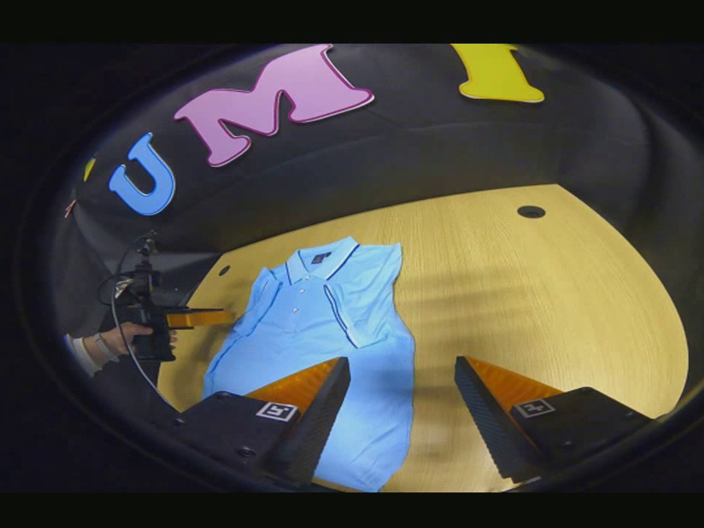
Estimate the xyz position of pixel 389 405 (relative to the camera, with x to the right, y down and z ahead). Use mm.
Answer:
(34, 187, 205)

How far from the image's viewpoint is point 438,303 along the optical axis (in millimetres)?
286

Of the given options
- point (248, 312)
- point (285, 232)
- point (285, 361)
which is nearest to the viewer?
point (285, 361)

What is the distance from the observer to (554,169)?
322 mm

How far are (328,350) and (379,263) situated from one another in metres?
0.190

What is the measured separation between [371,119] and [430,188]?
25.1 cm

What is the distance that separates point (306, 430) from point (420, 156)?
514mm

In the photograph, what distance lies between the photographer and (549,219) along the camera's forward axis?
303 millimetres

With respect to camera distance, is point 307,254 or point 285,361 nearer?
point 285,361

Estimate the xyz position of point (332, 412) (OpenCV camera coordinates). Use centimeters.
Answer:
(-1.6, 8.9, 9.3)

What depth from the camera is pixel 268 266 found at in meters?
0.567

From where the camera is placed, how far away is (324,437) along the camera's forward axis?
0.072 meters

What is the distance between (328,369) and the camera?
126mm

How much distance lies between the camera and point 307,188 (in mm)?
516

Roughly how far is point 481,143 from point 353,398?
0.574 meters

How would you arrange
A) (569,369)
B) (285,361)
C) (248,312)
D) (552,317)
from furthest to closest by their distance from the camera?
(248,312) > (285,361) > (552,317) > (569,369)

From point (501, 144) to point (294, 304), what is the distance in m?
0.584

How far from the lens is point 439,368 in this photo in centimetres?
21.8

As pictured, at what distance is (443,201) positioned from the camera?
487 mm

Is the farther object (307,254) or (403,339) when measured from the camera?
(307,254)

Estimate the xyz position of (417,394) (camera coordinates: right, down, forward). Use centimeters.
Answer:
(6.8, 16.9, 20.4)

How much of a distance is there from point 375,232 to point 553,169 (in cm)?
52.4
